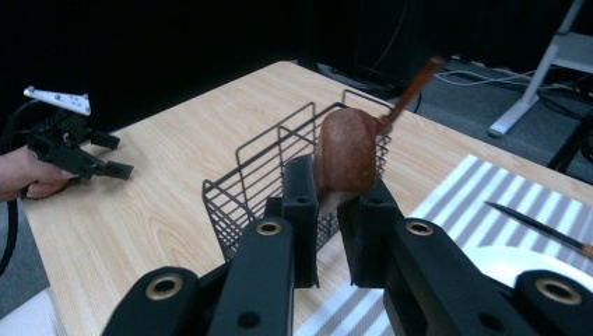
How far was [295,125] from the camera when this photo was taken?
1.880 ft

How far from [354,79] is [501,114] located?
32.55 inches

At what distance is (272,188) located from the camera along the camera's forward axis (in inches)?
17.83

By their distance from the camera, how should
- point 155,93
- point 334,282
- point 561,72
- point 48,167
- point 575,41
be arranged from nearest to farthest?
point 334,282 → point 48,167 → point 155,93 → point 575,41 → point 561,72

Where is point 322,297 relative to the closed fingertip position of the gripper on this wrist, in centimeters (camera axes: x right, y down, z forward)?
(2.0, 13.5, 21.8)

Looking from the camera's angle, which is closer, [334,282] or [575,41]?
[334,282]

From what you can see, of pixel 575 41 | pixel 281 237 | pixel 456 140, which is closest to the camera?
pixel 281 237

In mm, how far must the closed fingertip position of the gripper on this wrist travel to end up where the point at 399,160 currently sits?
408

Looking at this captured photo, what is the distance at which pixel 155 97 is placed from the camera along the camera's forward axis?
892 millimetres

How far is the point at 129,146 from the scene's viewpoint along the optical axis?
1.808 feet

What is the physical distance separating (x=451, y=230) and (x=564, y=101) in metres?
1.902

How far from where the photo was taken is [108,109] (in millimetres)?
807

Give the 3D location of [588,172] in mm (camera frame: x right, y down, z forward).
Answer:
(1233, 22, 1275)

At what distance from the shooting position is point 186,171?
493mm

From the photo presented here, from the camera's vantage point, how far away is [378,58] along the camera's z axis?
1729 mm

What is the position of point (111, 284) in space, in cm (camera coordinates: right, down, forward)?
(-21.6, 13.7, 35.2)

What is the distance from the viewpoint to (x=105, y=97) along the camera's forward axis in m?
0.791

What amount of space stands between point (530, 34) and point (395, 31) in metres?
0.837

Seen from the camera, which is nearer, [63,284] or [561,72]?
[63,284]

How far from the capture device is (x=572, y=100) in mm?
1697

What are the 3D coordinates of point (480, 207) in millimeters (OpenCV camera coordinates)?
(250, 55, 410)

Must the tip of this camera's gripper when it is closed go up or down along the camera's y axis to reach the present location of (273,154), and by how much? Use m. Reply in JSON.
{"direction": "up", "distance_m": 0.028}

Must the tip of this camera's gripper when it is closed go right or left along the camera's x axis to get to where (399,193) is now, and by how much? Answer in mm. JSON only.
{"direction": "right", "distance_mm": 140}

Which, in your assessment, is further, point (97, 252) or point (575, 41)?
point (575, 41)

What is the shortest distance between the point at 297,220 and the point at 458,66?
2357 millimetres

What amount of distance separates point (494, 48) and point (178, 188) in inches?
84.48

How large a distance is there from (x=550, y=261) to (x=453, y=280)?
38.5cm
